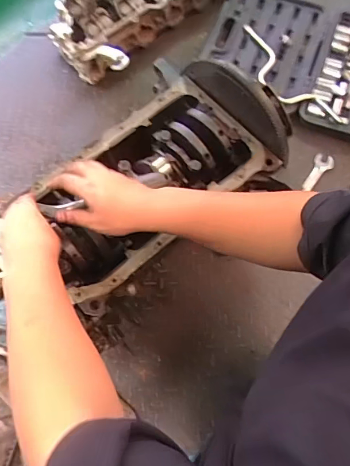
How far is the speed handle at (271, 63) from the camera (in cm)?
104.7
